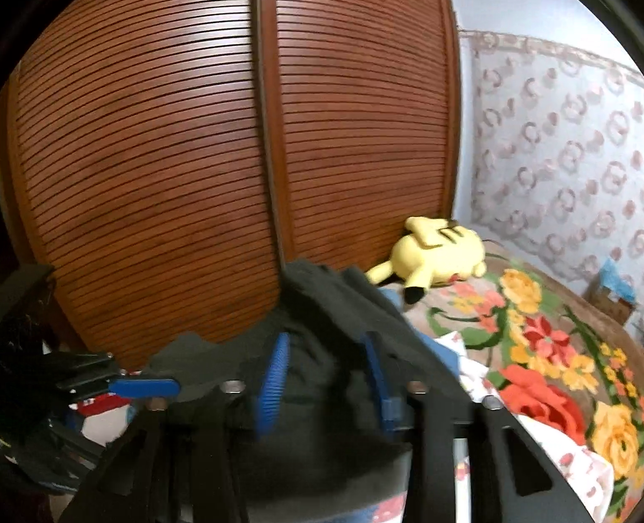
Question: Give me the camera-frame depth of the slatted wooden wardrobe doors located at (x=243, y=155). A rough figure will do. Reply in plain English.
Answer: Estimated at 22 inches.

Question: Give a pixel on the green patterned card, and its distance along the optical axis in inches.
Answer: I don't see any green patterned card in this image.

